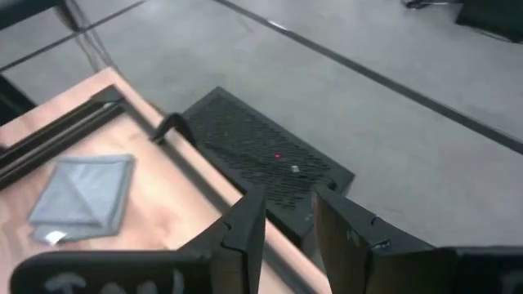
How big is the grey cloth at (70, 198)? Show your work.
True size: about 16.4 cm
Edges: (38, 200), (126, 196)
Size in pixels = sqrt((126 - 38)^2 + (200 - 196)^2) = 88 px
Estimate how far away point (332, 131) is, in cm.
158.3
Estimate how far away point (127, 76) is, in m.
2.039
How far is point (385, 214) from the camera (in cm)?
128.0
